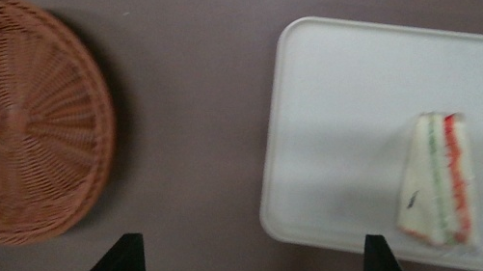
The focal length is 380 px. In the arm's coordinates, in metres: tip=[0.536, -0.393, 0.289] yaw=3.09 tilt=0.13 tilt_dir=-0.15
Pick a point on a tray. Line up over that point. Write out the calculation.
Tray: at (360, 133)
Going straight down, the gripper lands at: (303, 127)
Error right in the picture ≈ 0.064 m
Error up in the picture ≈ -0.007 m
Picture right, in the arm's axes = (cos(yaw), sin(yaw)) = (cos(3.09), sin(3.09)) = (-0.999, 0.052)
Picture up, in the arm's axes = (-sin(yaw), cos(yaw)) = (-0.052, -0.999)
Move = error right × picture right + error up × picture up = 0.064 × (-0.999, 0.052) + (-0.007) × (-0.052, -0.999) = (-0.064, 0.010) m
New position = tip + move = (0.536, -0.393) + (-0.064, 0.010) = (0.472, -0.383) m
Length of the move = √((-0.064)² + 0.010²) = 0.065 m
Already lined up (within 0.02 m)? 0.065 ≥ 0.02, so no
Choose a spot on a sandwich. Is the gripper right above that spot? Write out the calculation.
Sandwich: at (439, 180)
Going straight down, the gripper lands at: (303, 127)
Error right in the picture ≈ 0.153 m
Error up in the picture ≈ -0.058 m
Picture right, in the arm's axes = (cos(yaw), sin(yaw)) = (cos(3.09), sin(3.09)) = (-0.999, 0.052)
Picture up, in the arm's axes = (-sin(yaw), cos(yaw)) = (-0.052, -0.999)
Move = error right × picture right + error up × picture up = 0.153 × (-0.999, 0.052) + (-0.058) × (-0.052, -0.999) = (-0.150, 0.066) m
New position = tip + move = (0.536, -0.393) + (-0.150, 0.066) = (0.386, -0.327) m
Length of the move = √((-0.150)² + 0.066²) = 0.164 m
Lined up (within 0.02 m)? 0.164 ≥ 0.02, so no
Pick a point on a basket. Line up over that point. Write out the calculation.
Basket: at (32, 131)
Going straight down, the gripper lands at: (303, 127)
Error right in the picture ≈ -0.334 m
Error up in the picture ≈ -0.006 m
Picture right, in the arm's axes = (cos(yaw), sin(yaw)) = (cos(3.09), sin(3.09)) = (-0.999, 0.052)
Picture up, in the arm's axes = (-sin(yaw), cos(yaw)) = (-0.052, -0.999)
Move = error right × picture right + error up × picture up = -0.334 × (-0.999, 0.052) + (-0.006) × (-0.052, -0.999) = (0.334, -0.011) m
New position = tip + move = (0.536, -0.393) + (0.334, -0.011) = (0.870, -0.404) m
Length of the move = √(0.334² + (-0.011)²) = 0.334 m
Already lined up (within 0.02 m)? 0.334 ≥ 0.02, so no
